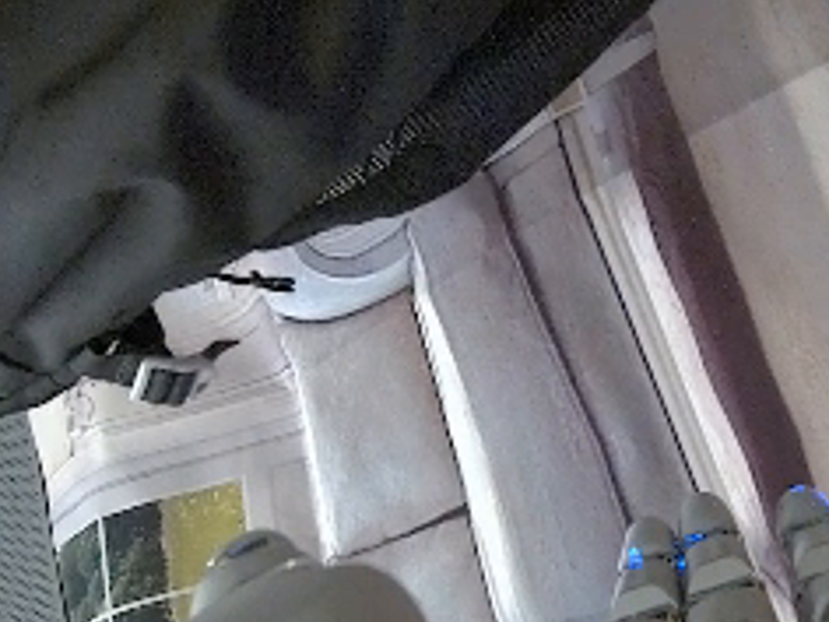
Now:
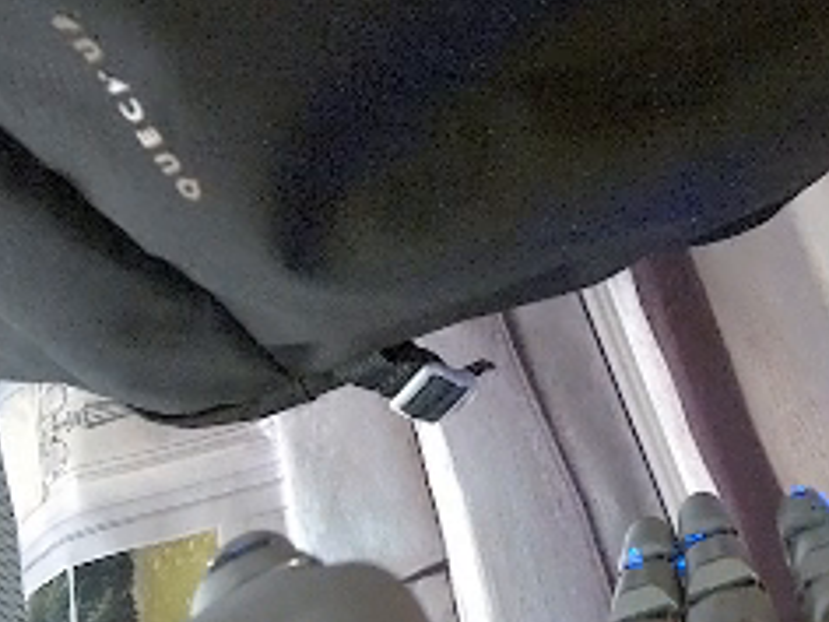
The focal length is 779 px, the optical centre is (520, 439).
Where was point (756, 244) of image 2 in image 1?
[772, 183]
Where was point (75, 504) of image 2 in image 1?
[102, 457]
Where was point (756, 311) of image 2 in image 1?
[772, 250]
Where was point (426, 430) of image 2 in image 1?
[445, 377]
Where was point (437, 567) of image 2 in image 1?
[458, 511]
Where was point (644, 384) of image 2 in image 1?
[661, 328]
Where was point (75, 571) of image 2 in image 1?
[105, 521]
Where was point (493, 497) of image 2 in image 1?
[512, 441]
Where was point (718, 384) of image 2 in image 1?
[733, 324]
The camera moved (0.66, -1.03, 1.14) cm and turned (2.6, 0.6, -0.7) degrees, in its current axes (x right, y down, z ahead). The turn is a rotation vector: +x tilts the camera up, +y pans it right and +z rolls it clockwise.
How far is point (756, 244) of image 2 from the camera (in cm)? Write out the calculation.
Match in image 1: (772, 183)
Lens distortion: small, but non-square pixels can throw off triangulation
Depth by eye ≈ 42.8 cm
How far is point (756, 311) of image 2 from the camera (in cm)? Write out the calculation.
Match in image 1: (772, 250)
Lens distortion: small, but non-square pixels can throw off triangulation
Depth by eye ≈ 42.9 cm
